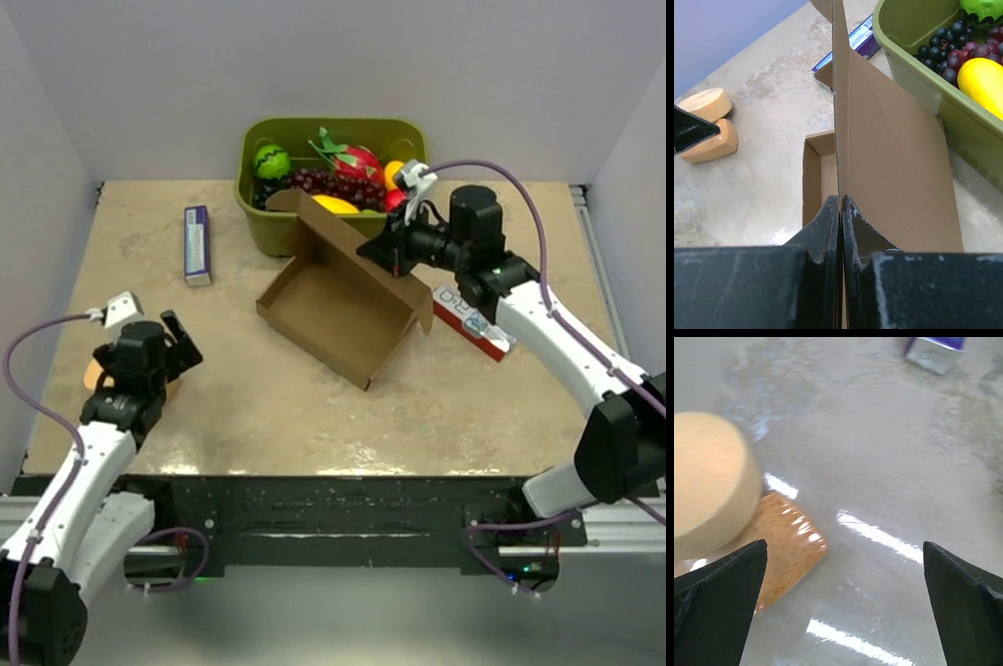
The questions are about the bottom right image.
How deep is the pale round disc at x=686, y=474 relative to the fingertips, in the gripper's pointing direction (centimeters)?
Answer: 4.6 cm
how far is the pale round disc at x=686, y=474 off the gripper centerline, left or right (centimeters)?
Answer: left by 10.1 cm
